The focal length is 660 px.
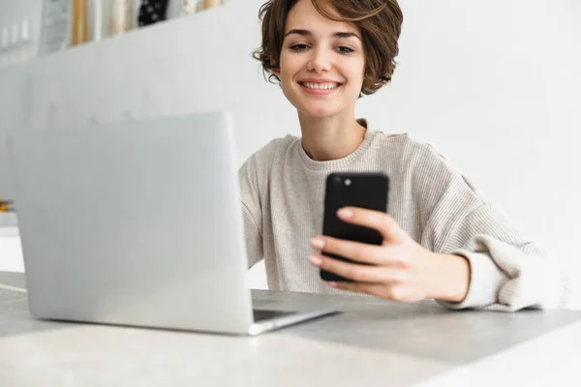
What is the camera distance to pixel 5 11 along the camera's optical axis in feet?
12.6

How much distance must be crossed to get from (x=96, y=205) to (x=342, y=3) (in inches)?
29.3

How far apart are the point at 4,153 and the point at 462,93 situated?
2.89m

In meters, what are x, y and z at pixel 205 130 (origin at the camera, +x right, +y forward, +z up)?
(-0.09, 0.67, 0.06)

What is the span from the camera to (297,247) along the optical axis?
143 cm

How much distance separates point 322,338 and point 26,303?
58cm

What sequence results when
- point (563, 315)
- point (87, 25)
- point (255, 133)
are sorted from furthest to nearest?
point (87, 25), point (255, 133), point (563, 315)

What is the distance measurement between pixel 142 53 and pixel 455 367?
2.57 meters

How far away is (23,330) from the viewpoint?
81 centimetres

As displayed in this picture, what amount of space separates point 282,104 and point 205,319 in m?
1.67

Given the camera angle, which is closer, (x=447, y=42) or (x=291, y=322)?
(x=291, y=322)

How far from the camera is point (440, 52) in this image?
1875mm

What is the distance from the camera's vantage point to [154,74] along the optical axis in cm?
283

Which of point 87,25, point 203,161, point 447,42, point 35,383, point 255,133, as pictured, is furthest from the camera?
point 87,25

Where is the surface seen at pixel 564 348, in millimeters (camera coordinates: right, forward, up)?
(293, 706, -166)

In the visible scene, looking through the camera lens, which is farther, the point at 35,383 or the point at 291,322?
the point at 291,322

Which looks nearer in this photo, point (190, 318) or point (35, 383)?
point (35, 383)

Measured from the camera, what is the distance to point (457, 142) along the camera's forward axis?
184 centimetres

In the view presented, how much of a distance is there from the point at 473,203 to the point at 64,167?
685mm

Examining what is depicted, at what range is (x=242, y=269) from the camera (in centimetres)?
68

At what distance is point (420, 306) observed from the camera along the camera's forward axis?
92cm

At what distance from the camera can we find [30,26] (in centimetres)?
370

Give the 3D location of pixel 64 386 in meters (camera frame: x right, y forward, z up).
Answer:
(-0.19, 0.54, -0.16)
